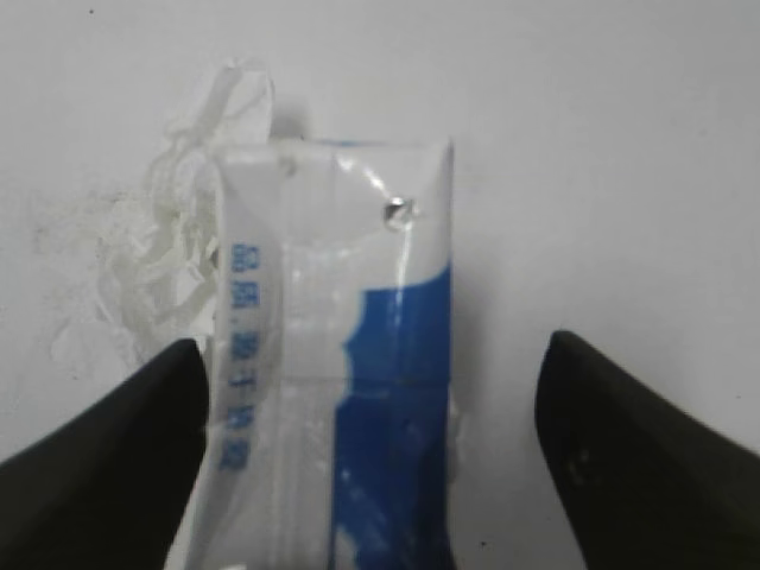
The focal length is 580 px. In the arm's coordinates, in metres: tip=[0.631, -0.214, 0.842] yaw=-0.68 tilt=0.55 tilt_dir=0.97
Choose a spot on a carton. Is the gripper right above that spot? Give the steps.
Carton: pixel (337, 369)
Going straight down, the gripper lands at: (376, 385)
Error right in the picture ≈ -0.004 m
Error up in the picture ≈ 0.006 m
Picture right, in the arm's axes = (cos(yaw), sin(yaw)) = (cos(-0.68), sin(-0.68)) = (0.778, -0.629)
Picture up, in the arm's axes = (-sin(yaw), cos(yaw)) = (0.629, 0.778)
Move = error right · picture right + error up · picture up = -0.004 · (0.778, -0.629) + 0.006 · (0.629, 0.778) = (0.001, 0.007) m
New position = tip + move = (0.631, -0.214) + (0.001, 0.007) = (0.632, -0.207) m
Distance to move = √(0.001² + 0.007²) = 0.007 m
Lined up (within 0.02 m)? 0.007 < 0.02, so yes
